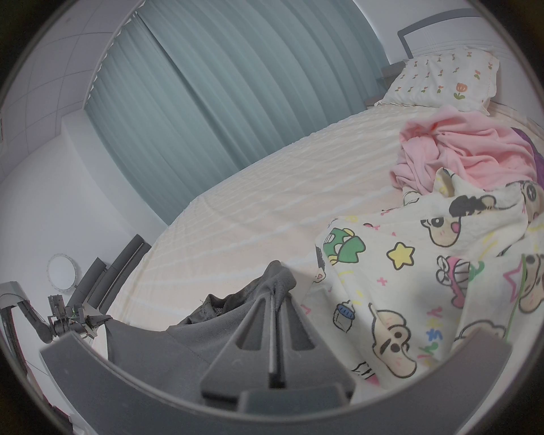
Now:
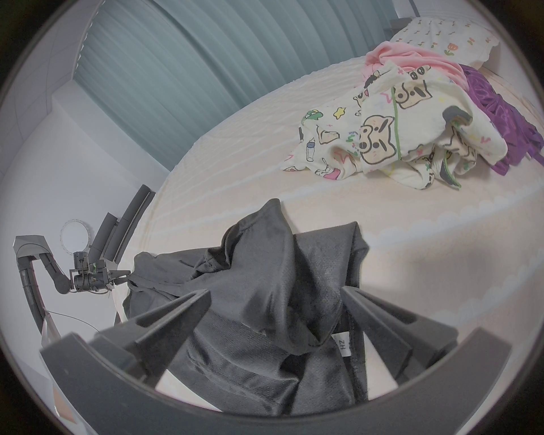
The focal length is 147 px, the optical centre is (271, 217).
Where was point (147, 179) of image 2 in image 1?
[142, 229]
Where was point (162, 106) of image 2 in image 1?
[162, 159]
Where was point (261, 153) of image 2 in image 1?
[258, 273]
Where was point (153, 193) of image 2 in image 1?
[146, 245]
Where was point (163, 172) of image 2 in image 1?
[160, 224]
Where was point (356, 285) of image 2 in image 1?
out of view
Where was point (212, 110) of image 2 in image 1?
[211, 169]
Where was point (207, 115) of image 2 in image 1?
[206, 173]
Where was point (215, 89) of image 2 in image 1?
[215, 147]
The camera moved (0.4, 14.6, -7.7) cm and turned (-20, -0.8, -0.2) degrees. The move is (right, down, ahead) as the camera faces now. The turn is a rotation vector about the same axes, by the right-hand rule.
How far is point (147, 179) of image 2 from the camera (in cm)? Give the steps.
In image 1: (142, 229)
Lens distortion: too large to triangulate
Depth by eye ≈ 182.6 cm
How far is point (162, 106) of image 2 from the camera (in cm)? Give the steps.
In image 1: (162, 159)
Lens distortion: too large to triangulate
Depth by eye ≈ 123.0 cm
